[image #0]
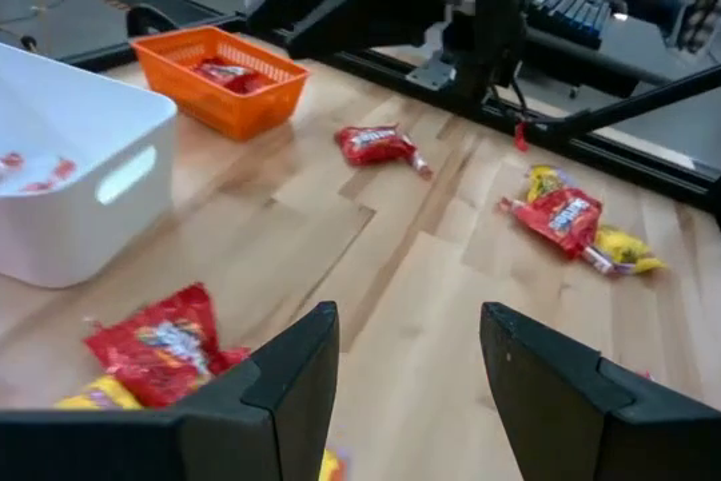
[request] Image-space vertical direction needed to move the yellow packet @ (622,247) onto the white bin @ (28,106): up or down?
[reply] up
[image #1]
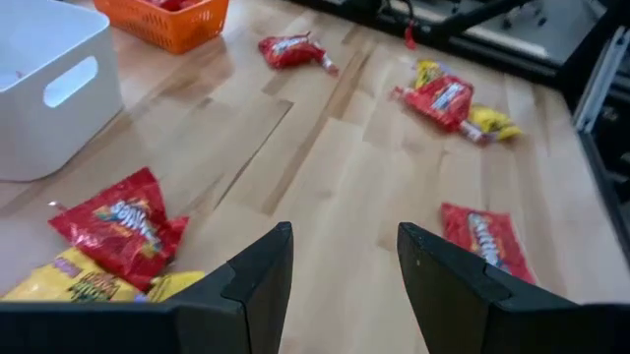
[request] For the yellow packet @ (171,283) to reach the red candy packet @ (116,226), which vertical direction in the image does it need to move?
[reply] up
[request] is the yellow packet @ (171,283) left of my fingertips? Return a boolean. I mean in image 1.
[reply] true
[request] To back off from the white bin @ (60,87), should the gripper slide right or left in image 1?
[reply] right
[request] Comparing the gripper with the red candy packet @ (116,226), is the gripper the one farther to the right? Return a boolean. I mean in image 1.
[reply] true
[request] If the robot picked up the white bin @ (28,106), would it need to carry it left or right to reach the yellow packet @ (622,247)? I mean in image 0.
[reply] right
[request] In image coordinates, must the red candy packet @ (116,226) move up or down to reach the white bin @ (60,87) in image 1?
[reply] up
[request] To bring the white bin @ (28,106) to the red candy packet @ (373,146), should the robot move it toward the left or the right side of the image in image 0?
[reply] right
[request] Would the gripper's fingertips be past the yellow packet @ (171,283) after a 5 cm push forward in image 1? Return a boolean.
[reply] false
